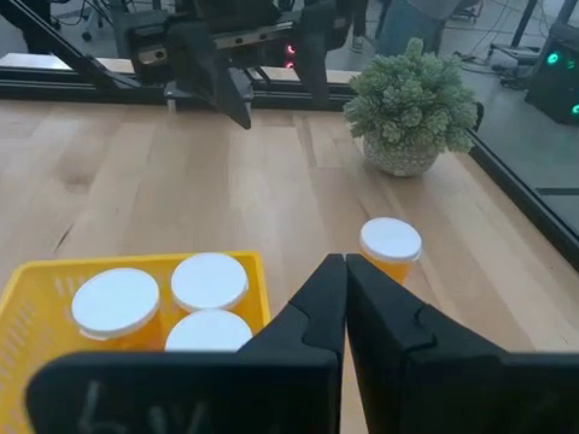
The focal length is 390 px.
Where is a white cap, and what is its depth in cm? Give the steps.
Pixel: (212, 330)
Endpoints: (171, 330), (250, 330)
Size in the image = 250 - 171 = 79 px
Physical size ~ 4.0 cm
Depth = focal length * physical size / size in the image = 390 * 4.0 / 79 = 19.7 cm
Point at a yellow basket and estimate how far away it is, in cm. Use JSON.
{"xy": [30, 335], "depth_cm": 23.1}
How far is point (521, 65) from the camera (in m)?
3.760
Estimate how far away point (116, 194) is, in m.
0.387
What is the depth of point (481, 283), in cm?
34.8
